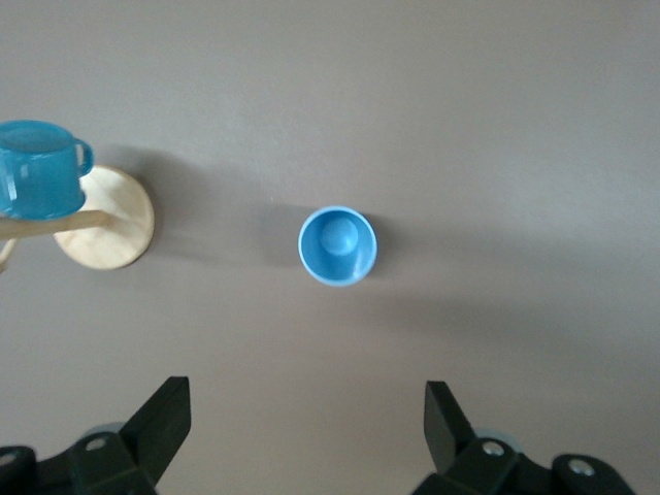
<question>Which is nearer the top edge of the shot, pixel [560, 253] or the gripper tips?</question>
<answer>Pixel [560, 253]</answer>
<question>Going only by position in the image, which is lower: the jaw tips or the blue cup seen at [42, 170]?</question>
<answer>The jaw tips</answer>
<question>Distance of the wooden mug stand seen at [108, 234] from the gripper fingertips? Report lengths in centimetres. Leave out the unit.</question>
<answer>44.1</answer>
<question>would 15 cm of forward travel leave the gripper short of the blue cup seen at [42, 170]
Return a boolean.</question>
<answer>True</answer>
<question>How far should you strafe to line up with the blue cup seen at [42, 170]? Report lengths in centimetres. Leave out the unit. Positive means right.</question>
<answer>-24.8</answer>
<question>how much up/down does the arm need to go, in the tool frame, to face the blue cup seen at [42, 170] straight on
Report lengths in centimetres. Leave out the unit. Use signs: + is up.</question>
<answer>+11.8</answer>
